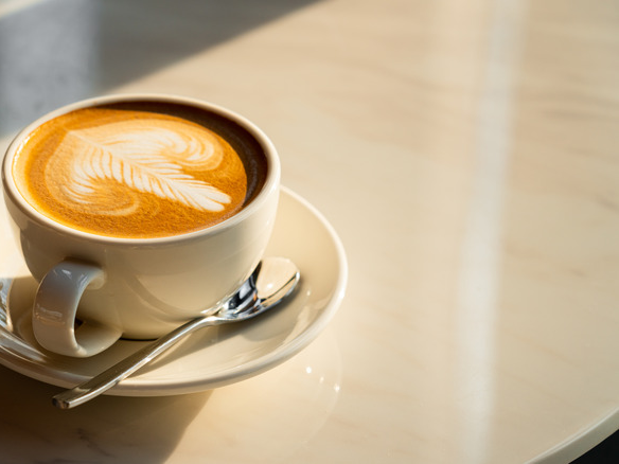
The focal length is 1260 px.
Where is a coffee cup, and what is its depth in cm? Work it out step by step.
Position in the image: (136, 215)
Edge pixels: (34, 277), (265, 137)
Size in pixels = √((265 − 34)² + (277 − 137)²) = 270 px
Real size ≈ 9.6 cm
Distance = focal length × real size / size in pixels = 1260 × 9.6 / 270 = 44.8 cm
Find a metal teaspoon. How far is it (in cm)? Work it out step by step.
Position in the image: (231, 310)
Edge pixels: (57, 406), (297, 268)
Size in pixels = √((297 − 57)² + (406 − 268)²) = 277 px
Real size ≈ 10.3 cm
Distance = focal length × real size / size in pixels = 1260 × 10.3 / 277 = 46.9 cm
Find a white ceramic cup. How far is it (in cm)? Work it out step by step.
Position in the image: (134, 264)
Edge pixels: (38, 289), (273, 217)
Size in pixels = √((273 − 38)² + (289 − 217)²) = 246 px
Real size ≈ 8.5 cm
Distance = focal length × real size / size in pixels = 1260 × 8.5 / 246 = 43.5 cm
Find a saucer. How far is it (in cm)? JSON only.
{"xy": [183, 369], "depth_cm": 44.1}
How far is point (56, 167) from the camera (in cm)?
46.6
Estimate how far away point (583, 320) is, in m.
0.483
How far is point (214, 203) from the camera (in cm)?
45.4
